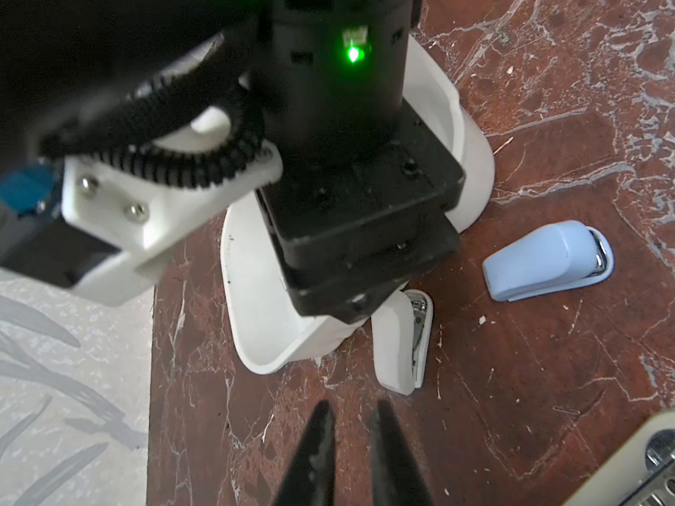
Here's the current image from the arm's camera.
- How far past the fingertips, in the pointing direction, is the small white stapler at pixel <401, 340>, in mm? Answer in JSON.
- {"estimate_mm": 117}
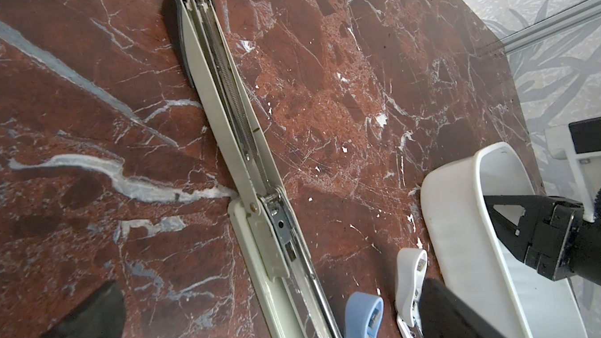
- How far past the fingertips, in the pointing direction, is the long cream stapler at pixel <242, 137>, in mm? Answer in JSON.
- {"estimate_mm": 99}
